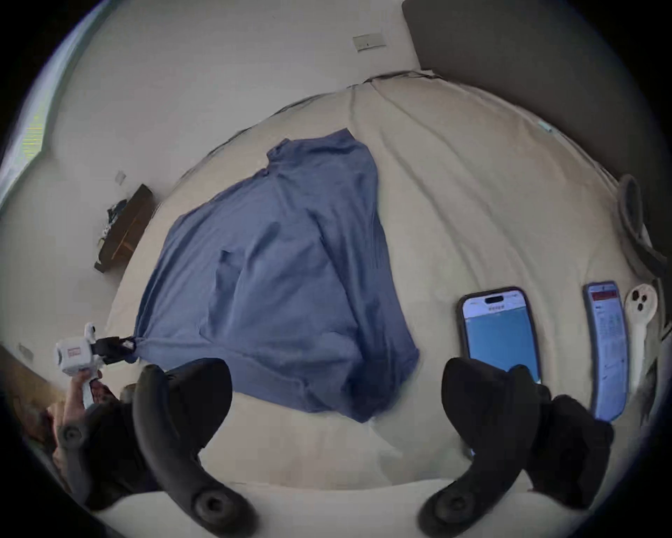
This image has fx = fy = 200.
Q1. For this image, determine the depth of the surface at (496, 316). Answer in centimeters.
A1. 13.5 cm

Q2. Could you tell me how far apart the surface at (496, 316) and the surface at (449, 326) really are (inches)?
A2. 1.8 in

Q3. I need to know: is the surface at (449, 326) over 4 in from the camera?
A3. Yes

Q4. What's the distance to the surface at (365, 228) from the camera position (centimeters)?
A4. 23.7 cm

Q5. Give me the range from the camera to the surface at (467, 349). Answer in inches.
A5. 5.3 in

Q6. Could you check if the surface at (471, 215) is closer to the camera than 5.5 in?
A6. No

